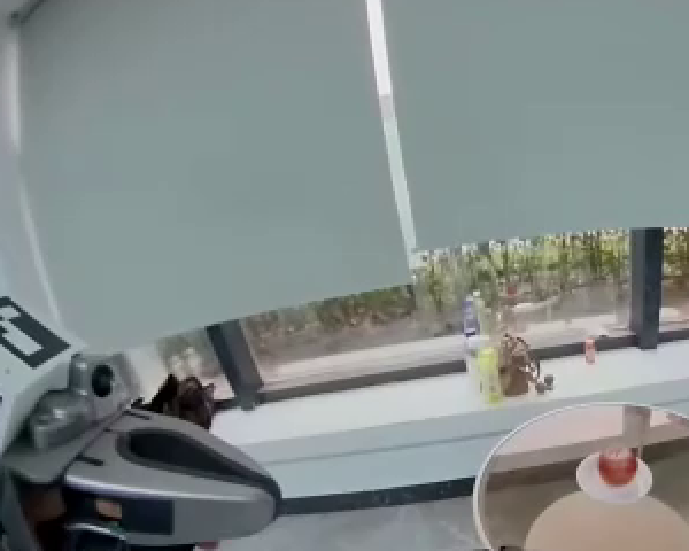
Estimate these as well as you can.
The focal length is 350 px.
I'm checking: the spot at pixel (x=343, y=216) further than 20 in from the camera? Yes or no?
yes

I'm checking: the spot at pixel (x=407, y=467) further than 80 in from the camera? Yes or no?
no

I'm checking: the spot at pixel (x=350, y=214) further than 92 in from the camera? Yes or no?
no

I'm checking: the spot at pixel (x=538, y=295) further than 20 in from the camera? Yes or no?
yes

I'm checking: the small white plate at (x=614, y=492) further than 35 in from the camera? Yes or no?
no

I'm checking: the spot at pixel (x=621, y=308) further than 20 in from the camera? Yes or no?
yes

